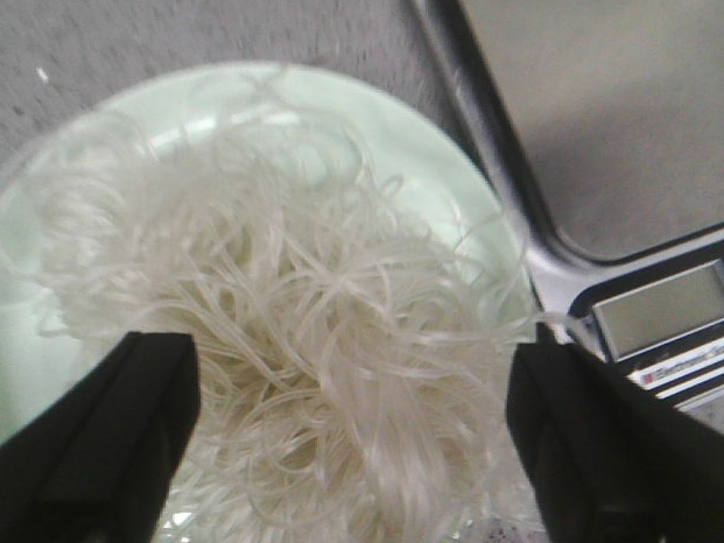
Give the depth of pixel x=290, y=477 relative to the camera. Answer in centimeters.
~14.9 cm
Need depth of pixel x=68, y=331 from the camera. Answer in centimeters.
~17.9 cm
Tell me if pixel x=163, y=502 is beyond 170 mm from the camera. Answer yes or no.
no
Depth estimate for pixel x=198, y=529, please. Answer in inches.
~6.0 in
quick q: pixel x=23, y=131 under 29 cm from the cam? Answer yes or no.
yes
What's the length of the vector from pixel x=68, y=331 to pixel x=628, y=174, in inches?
~7.5 in
